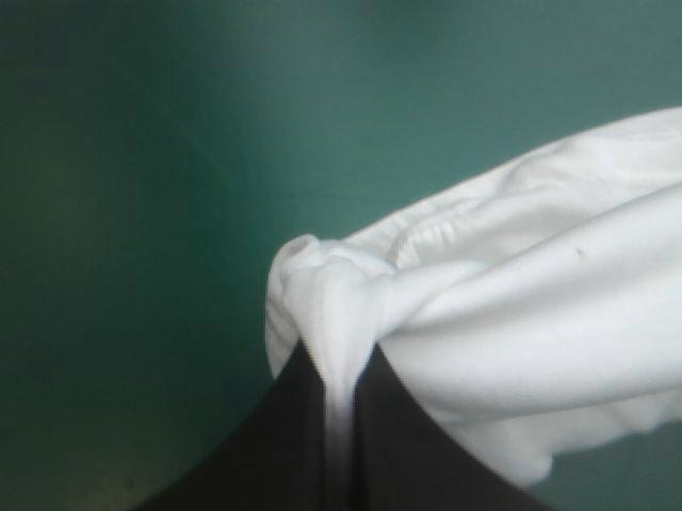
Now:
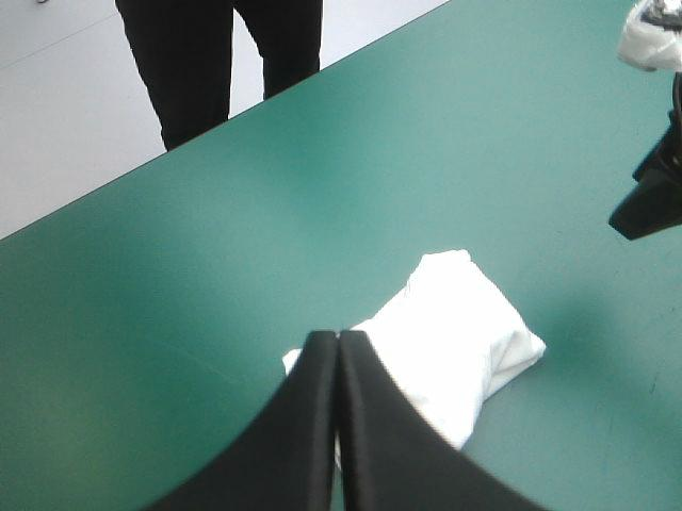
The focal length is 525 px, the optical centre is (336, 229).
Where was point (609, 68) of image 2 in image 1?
out of view
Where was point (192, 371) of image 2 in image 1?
[153, 137]
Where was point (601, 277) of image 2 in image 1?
out of view
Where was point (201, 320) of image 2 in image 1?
[194, 55]
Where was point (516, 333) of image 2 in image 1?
out of view
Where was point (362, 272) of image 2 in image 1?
[525, 58]
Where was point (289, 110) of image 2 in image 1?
out of view
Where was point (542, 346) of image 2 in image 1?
out of view
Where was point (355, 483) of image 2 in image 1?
on the gripper
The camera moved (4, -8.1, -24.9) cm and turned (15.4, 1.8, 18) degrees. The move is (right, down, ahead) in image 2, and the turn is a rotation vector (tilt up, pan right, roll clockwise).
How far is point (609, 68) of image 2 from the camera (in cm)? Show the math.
In image 1: out of view, so can't triangulate
Depth: about 63.3 cm
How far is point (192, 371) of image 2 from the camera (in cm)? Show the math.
In image 1: (153, 137)
Lens distortion: small
With the camera's turn undone = (153, 137) rotated by (-15.4, -1.8, -18) degrees = (136, 341)
Parallax in x = 136 - 192 = -56 px
Pixels from centre = 136 - 336 = -200 px
Depth = (focal length * move right - pixels from centre * move ahead) / parallax = (525 * 4 - (-200) * (-24.9)) / (-56) = (2100 - 4980) / (-56) = -2880 / (-56) = 51.4 cm
